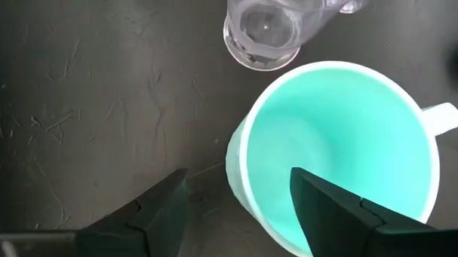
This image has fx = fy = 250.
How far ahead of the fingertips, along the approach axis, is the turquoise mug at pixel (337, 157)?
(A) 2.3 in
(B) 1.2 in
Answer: A
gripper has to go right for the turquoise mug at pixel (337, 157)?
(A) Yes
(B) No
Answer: A
